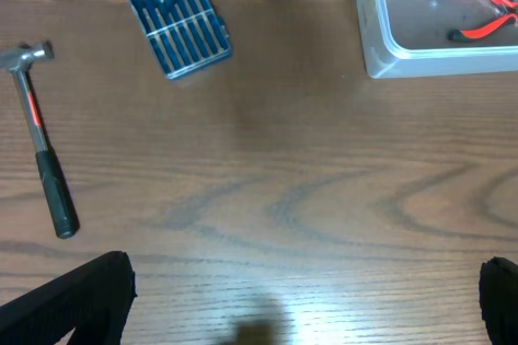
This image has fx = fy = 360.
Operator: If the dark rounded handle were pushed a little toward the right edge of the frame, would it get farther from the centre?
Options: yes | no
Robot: no
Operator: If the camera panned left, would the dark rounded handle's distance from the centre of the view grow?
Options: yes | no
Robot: no
